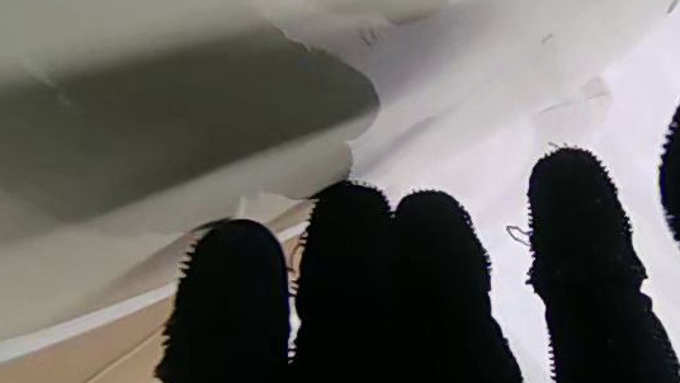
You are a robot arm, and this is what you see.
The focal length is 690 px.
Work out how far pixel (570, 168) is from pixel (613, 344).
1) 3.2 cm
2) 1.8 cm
1) 3.2 cm
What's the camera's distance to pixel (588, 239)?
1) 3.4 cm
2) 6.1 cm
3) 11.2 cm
3) 11.2 cm
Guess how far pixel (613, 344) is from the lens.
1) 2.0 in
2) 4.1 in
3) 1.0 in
2) 4.1 in
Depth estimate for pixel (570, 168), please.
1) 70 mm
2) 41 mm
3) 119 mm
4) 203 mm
3) 119 mm
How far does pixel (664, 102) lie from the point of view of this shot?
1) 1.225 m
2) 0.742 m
2) 0.742 m
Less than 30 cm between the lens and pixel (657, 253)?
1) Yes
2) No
2) No
